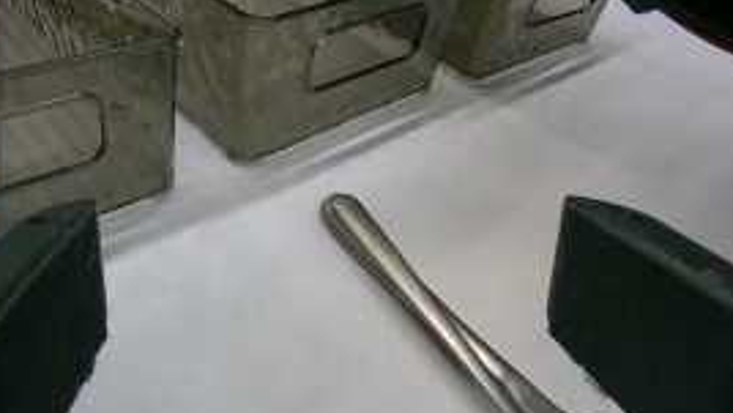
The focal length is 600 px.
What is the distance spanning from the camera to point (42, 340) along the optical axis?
0.071 metres

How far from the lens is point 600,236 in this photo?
0.301 feet

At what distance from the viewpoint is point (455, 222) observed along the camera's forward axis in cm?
28.4

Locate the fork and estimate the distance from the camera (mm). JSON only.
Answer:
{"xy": [417, 294], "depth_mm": 237}

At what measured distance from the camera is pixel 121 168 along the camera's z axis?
22.8cm

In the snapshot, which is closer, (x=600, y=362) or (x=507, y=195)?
(x=600, y=362)

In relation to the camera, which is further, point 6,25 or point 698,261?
point 6,25

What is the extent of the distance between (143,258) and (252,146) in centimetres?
7.8

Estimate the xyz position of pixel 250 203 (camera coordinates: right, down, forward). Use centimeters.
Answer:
(-5.3, -0.1, 26.4)

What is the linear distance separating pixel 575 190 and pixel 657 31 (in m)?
0.271

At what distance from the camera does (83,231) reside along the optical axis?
8.5 cm

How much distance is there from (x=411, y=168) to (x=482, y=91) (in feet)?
0.338

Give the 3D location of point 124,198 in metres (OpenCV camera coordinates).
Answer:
(-0.102, -0.003, 0.239)

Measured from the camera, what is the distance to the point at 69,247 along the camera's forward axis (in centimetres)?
8.0

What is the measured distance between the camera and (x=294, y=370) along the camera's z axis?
8.13 inches

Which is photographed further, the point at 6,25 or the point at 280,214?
the point at 6,25

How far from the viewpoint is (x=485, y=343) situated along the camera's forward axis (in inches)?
9.06

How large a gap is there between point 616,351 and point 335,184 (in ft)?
0.672
